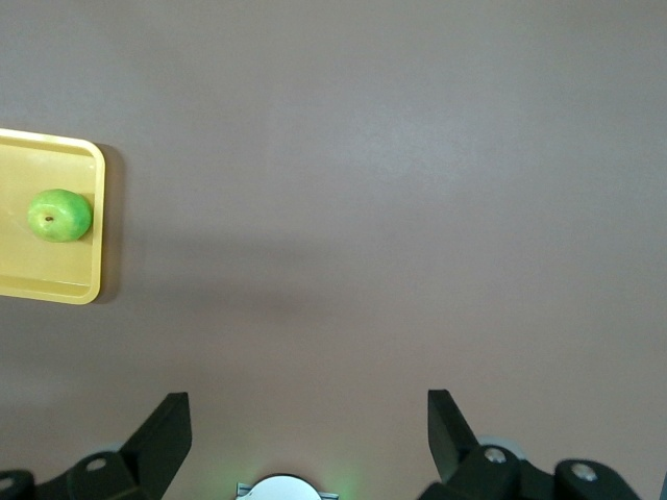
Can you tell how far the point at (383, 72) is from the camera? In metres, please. The point at (383, 72) has a depth from the camera of 0.62 m.
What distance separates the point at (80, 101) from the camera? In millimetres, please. From the lens, the point at (80, 101) is about 629 mm away.
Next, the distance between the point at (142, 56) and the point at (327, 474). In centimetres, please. Going straight from the point at (142, 56) to the point at (327, 474) covers 77 cm.
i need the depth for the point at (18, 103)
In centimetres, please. From the viewpoint of this photo, the point at (18, 103) is 63 cm away.
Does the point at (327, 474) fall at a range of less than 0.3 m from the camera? no
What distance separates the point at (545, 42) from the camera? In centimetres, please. Measured from the camera, the point at (545, 42) is 61 cm away.
